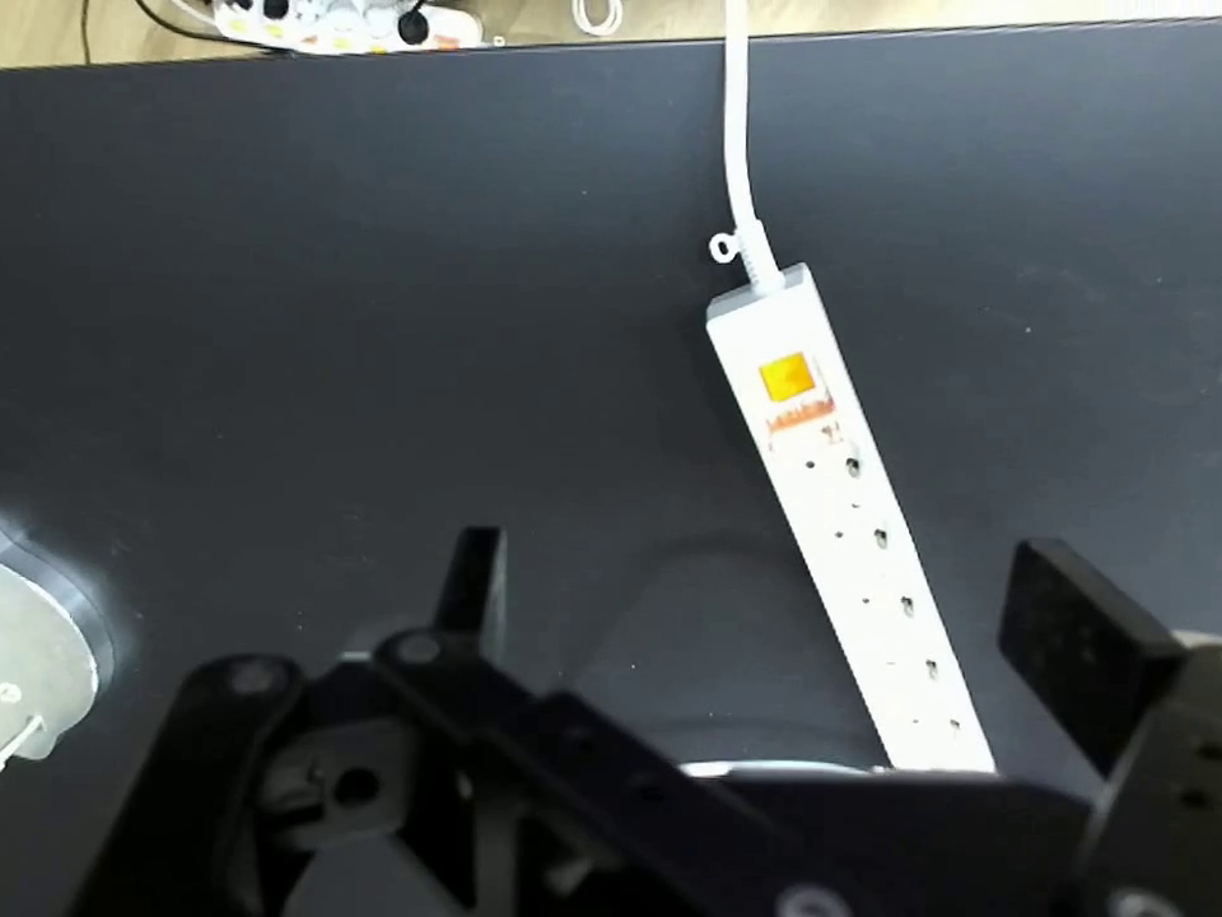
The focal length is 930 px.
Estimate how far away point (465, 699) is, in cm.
10.6
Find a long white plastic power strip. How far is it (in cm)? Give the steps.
Position in the image: (858, 549)
Edges: (746, 423), (853, 388)
Size in the image = sqrt((853 - 746)^2 + (423 - 388)^2) = 113 px
Physical size ≈ 5.2 cm
Depth = focal length * physical size / size in the image = 930 * 5.2 / 113 = 42.8 cm
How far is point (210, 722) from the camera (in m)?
0.100
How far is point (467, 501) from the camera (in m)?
0.529
